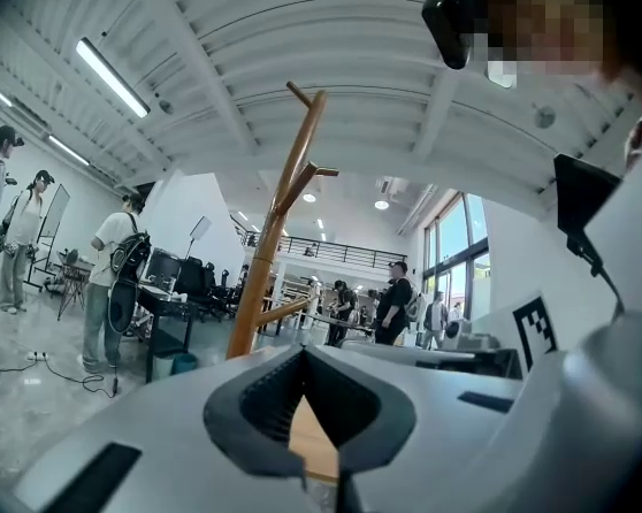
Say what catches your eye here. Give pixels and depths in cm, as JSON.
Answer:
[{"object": "coat rack", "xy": [258, 275], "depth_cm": 23.7}]

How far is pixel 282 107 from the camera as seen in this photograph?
4.750 feet

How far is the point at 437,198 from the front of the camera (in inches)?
184.05

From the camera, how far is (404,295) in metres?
2.12

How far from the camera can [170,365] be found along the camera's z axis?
3.849 feet

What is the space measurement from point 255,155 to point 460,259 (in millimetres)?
4855

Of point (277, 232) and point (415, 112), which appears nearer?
point (277, 232)

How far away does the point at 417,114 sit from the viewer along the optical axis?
4.188 ft

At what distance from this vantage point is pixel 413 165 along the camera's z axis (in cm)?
170.7

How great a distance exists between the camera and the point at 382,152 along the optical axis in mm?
1753

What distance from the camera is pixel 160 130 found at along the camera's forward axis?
160.3 centimetres

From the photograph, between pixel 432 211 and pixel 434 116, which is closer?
pixel 434 116

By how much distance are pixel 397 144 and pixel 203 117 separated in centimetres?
234.9

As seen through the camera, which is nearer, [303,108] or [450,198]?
[303,108]

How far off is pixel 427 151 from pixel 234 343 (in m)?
2.06

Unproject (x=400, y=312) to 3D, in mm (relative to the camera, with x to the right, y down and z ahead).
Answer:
(1035, 711, 2103)

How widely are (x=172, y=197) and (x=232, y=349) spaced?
3.43 meters

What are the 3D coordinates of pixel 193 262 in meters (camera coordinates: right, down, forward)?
(-2.557, 0.127, 2.966)
